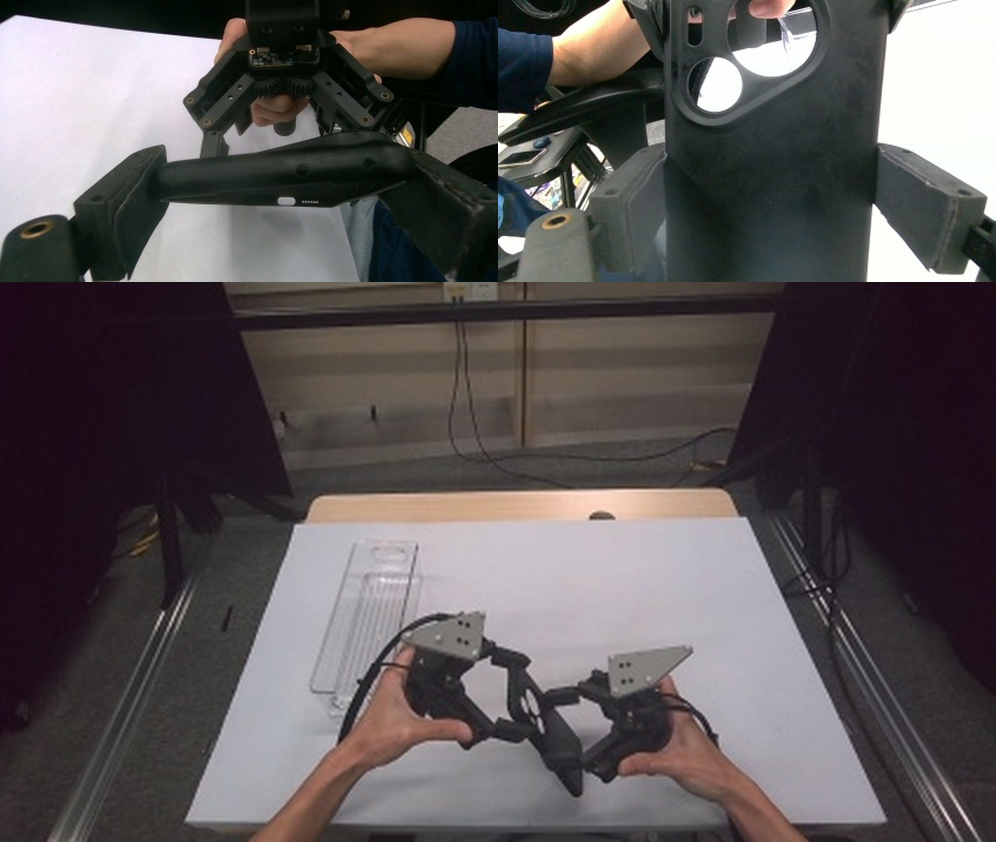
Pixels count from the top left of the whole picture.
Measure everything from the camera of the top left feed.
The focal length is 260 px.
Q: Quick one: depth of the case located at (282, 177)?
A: Around 8 centimeters.
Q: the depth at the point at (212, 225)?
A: It's roughly 22 centimeters from the lens.
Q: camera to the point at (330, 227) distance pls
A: I'd estimate 23 centimeters.
